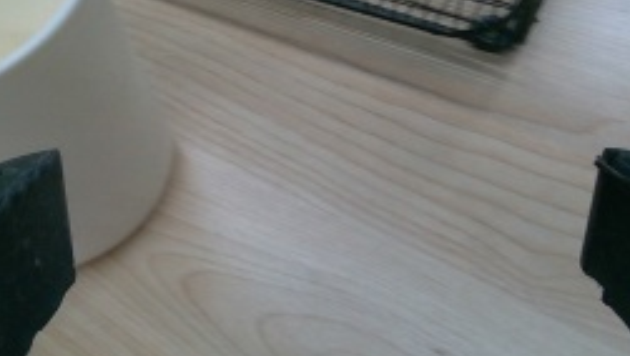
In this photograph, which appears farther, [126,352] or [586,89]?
[586,89]

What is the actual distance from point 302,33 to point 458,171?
9.4cm

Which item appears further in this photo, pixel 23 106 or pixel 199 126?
pixel 199 126

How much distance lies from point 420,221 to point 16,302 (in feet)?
0.47

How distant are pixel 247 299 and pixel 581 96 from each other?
14.9 cm

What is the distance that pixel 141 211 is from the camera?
187 millimetres

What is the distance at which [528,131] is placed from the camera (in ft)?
0.68

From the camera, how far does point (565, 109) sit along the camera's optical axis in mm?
213

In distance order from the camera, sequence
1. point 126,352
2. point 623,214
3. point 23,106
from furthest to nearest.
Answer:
point 126,352 → point 23,106 → point 623,214

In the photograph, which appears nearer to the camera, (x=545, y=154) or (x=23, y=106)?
(x=23, y=106)

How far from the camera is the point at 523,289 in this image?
0.583 ft

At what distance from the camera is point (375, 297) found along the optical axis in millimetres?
178

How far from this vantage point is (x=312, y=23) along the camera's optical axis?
0.25 m

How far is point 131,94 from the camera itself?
16.0 cm

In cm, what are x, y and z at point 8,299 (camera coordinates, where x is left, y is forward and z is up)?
(4.0, 7.0, -1.6)

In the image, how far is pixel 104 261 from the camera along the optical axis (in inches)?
7.45

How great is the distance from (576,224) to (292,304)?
0.320 ft

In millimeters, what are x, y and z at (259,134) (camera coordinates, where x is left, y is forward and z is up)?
(22, 215, 18)

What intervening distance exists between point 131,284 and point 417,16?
0.540 ft

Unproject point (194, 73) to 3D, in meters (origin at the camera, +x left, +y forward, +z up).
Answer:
(0.053, 0.233, 0.046)

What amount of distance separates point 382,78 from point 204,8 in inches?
3.78

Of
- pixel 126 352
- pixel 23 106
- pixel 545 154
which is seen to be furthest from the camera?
pixel 545 154

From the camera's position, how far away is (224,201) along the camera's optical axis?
19.9cm
